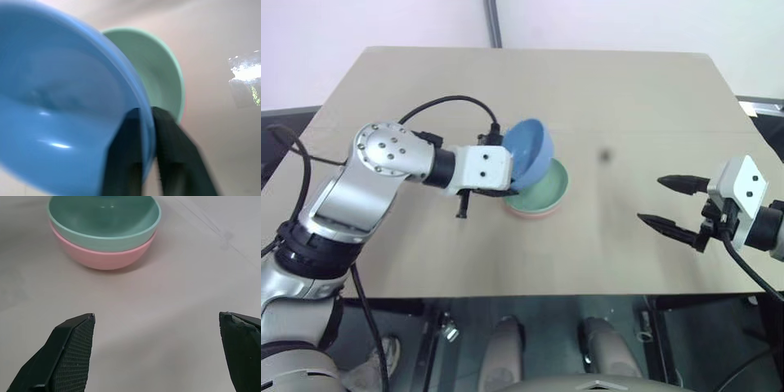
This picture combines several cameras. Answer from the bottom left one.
distance from the pink bowl near x=105, y=257 to the surface at x=130, y=265 is roughly 59mm
The z-distance from the camera to the pink bowl near x=105, y=257 is 246mm.
From where the picture was taken, the surface at x=139, y=283 is about 281mm away.
The range from the camera to the surface at x=219, y=259 is 336mm.
The segment joining the surface at x=251, y=257 and the surface at x=74, y=384 has a length of 372mm.
The vector from the surface at x=126, y=268 to the surface at x=88, y=252 has a length of 67mm.
In the depth comparison of the surface at x=130, y=265 and the surface at x=74, y=384, the closer one is the surface at x=74, y=384.
Of the surface at x=126, y=268 and the surface at x=88, y=252, the one farther from the camera is the surface at x=126, y=268.
